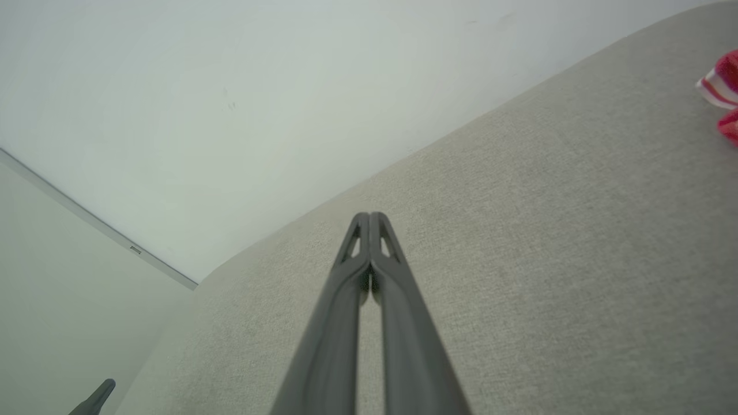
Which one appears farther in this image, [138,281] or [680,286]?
[138,281]

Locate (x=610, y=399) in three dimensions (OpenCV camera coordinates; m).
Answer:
(0.123, 0.099, 0.135)

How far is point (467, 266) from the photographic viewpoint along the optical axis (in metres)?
0.235

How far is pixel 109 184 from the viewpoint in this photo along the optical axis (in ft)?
2.688

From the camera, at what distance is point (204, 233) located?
2.911 ft

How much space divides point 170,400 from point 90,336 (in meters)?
0.741

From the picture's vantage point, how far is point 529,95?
1.234ft

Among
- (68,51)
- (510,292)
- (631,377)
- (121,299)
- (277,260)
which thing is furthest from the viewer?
(121,299)

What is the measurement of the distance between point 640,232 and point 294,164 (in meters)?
0.643

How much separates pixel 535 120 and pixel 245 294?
1.604ft

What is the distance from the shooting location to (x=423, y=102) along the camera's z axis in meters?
0.575

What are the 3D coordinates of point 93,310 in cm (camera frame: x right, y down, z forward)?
(-86.0, 33.2, 84.1)

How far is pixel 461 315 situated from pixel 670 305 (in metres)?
0.118

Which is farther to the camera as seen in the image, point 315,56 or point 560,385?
point 315,56

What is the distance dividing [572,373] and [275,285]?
370mm

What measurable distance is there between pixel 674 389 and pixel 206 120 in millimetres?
806

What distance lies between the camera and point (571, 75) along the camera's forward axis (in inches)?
13.71

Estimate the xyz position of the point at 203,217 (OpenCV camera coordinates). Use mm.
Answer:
(-497, 38, 845)

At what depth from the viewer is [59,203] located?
84.4 cm

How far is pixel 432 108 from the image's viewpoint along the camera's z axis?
0.578 metres

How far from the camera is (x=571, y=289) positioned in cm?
17.7

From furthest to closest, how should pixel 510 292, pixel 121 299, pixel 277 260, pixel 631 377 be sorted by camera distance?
pixel 121 299 → pixel 277 260 → pixel 510 292 → pixel 631 377

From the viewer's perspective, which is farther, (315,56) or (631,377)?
(315,56)
